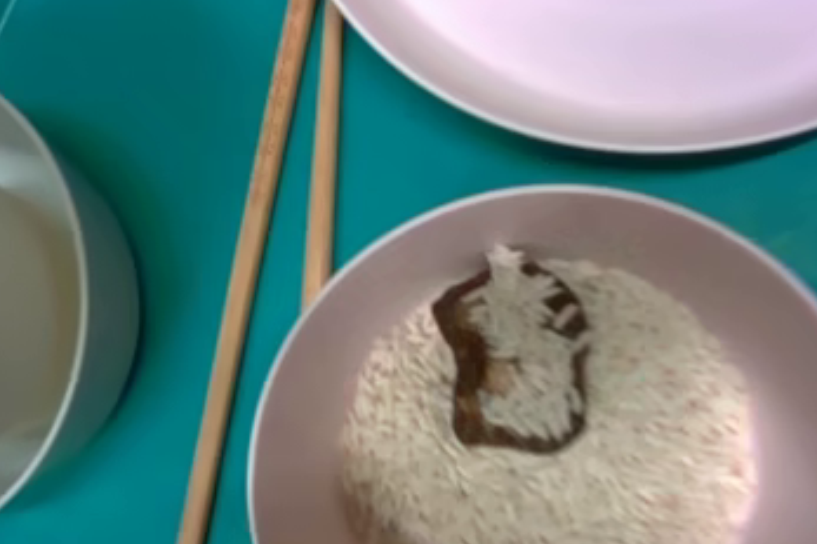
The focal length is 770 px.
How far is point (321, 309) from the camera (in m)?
0.16
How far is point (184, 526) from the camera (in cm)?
21.2
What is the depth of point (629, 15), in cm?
18.3
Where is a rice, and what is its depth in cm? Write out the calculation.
Location: (519, 540)
Edge pixels: (343, 465), (749, 435)
Size in pixels = sqrt((749 - 343)^2 + (465 - 435)^2) = 407 px
Physical size: about 9.1 cm
Depth = focal length * physical size / size in pixels = 770 * 9.1 / 407 = 17.2 cm
